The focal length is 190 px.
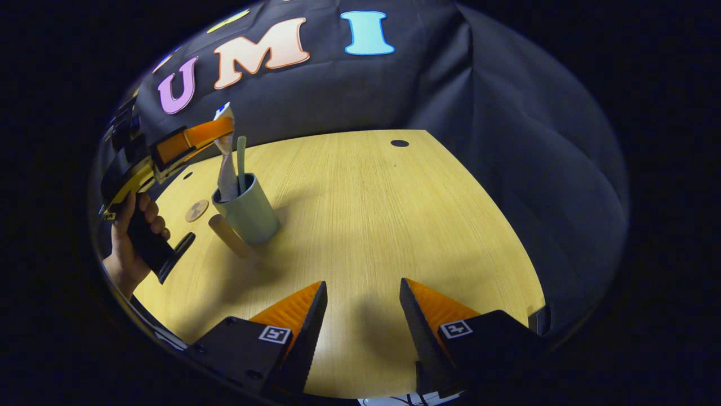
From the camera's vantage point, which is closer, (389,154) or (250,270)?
(250,270)

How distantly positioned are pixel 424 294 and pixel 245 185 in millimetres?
300

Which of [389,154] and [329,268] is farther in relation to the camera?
[389,154]

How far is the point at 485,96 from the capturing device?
1.478ft

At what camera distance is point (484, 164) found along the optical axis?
63.5 centimetres

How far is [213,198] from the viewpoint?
207 millimetres

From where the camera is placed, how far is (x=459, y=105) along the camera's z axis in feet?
1.756

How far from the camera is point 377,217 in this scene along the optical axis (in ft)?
0.992

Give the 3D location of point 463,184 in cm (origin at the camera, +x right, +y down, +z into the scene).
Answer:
(23.6, -6.0, 36.6)

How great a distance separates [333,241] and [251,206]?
13.9cm

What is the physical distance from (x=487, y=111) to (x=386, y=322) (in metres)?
0.821

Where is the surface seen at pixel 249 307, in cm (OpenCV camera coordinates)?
(-15.8, 15.9, 18.0)

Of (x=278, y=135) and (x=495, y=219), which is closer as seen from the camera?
(x=495, y=219)

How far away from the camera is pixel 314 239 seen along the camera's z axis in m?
0.272

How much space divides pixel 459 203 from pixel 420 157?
20.0 cm

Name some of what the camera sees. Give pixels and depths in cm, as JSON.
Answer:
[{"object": "cup", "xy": [248, 211], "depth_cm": 23.0}, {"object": "toothpaste", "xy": [227, 169], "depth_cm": 19.4}]

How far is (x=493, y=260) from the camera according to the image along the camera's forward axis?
0.732 feet

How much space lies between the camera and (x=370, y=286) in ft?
0.706
